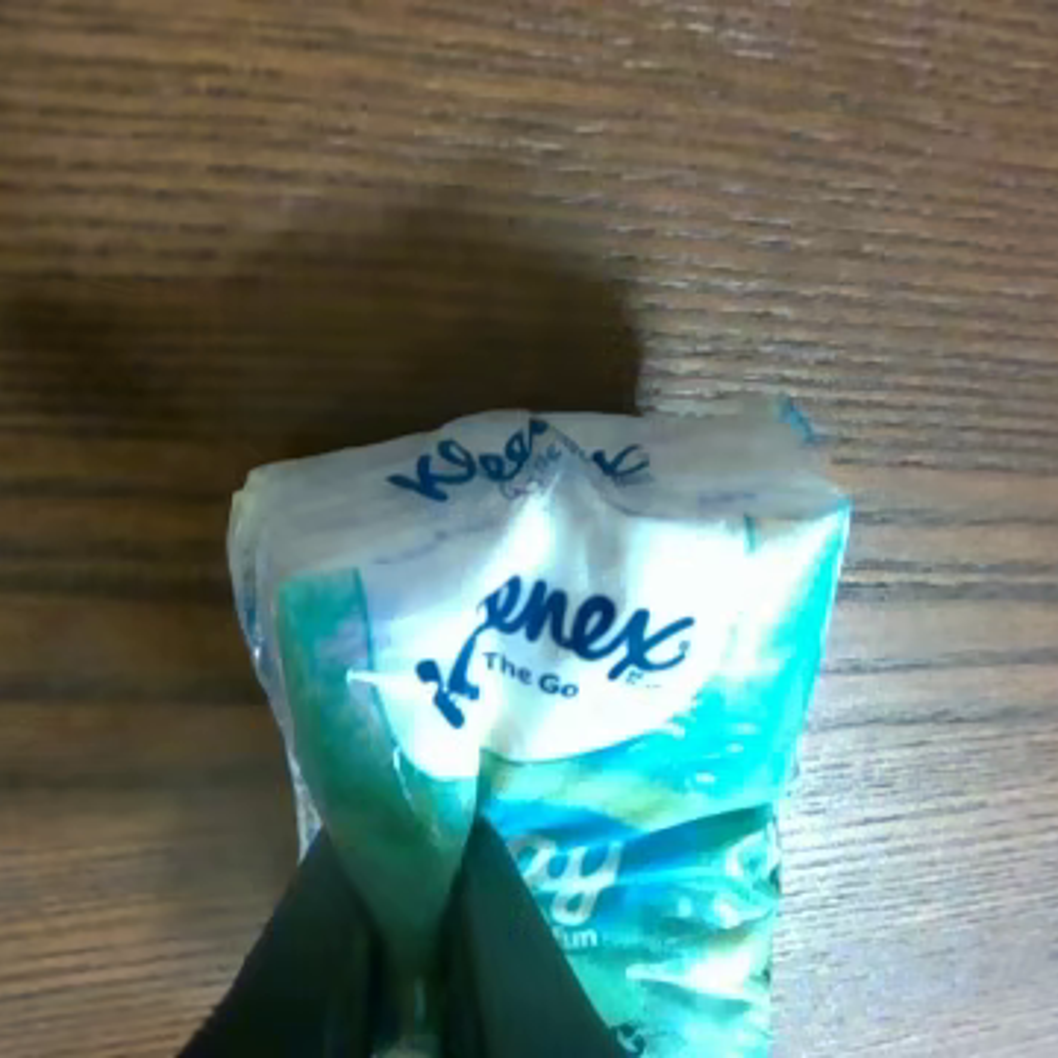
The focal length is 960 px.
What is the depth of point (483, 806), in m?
0.082
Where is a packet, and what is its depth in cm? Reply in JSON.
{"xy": [536, 586], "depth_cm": 7.6}
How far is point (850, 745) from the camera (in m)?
0.128
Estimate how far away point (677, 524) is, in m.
0.077
